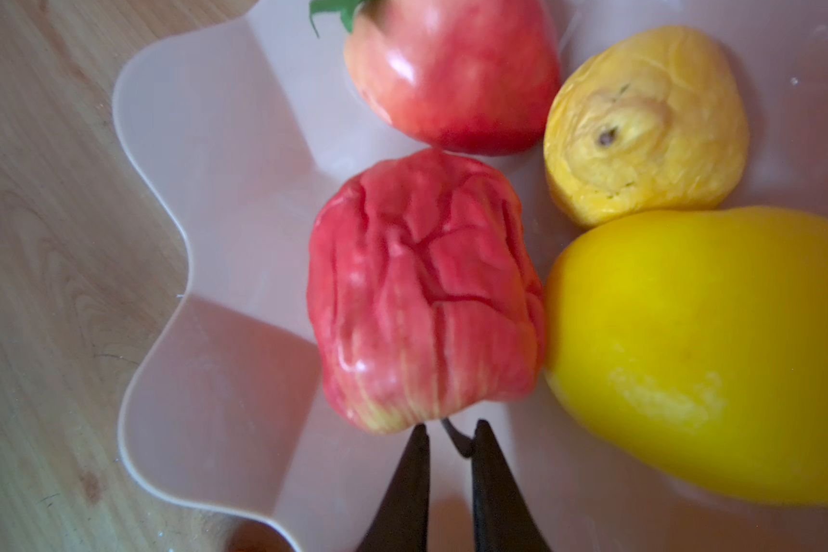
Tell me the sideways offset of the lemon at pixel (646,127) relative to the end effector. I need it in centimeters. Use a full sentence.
The lateral shift required before the jaws line up with the lemon at pixel (646,127) is 4.4cm to the right.

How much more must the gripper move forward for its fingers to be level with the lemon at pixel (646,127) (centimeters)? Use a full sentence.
The remaining forward travel before the fingers are even with the lemon at pixel (646,127) is 1.6cm.

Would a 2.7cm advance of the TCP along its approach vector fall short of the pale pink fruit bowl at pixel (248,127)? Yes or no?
Yes.

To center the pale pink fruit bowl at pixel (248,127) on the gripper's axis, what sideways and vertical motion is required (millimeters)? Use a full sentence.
To line the gripper up with the pale pink fruit bowl at pixel (248,127) in its own frame, it should move 76mm to the left and 74mm up.

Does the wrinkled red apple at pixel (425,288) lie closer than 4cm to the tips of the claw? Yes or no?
No.

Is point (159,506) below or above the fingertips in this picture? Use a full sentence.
Point (159,506) appears below the fingertips in the picture.

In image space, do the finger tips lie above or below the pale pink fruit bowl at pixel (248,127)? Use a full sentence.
In the image, the finger tips are below the pale pink fruit bowl at pixel (248,127).

